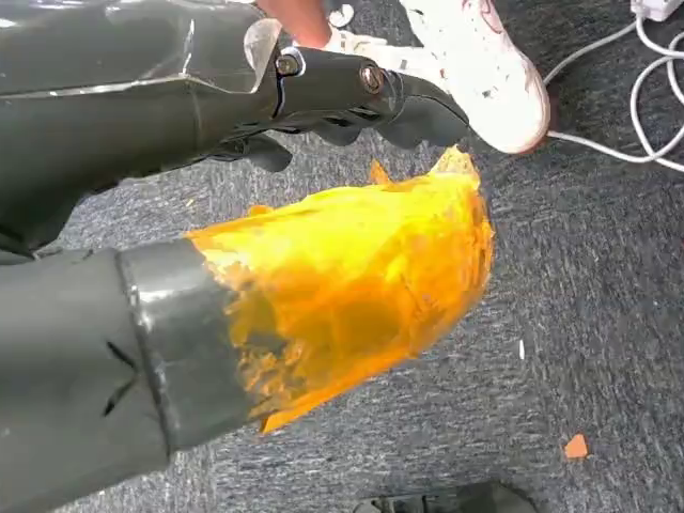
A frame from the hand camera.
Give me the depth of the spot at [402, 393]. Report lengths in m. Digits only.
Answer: 0.588
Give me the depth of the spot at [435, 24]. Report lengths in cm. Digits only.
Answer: 48.7
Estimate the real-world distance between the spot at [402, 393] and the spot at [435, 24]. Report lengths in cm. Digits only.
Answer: 43.9
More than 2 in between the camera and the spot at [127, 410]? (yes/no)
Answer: yes
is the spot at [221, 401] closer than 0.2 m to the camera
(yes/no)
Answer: yes
